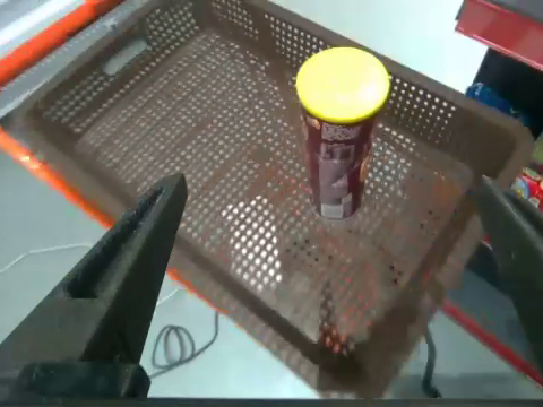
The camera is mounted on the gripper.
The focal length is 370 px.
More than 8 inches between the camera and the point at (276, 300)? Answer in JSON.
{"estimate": true}
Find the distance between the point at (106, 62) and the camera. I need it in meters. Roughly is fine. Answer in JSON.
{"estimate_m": 0.57}
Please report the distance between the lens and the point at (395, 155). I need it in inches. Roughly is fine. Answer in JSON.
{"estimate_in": 20}
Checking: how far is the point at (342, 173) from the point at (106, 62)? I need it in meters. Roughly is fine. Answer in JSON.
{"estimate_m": 0.40}
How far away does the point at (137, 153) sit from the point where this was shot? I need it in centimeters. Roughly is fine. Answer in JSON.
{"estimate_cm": 57}
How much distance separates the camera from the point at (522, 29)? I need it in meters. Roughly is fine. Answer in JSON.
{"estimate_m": 0.42}
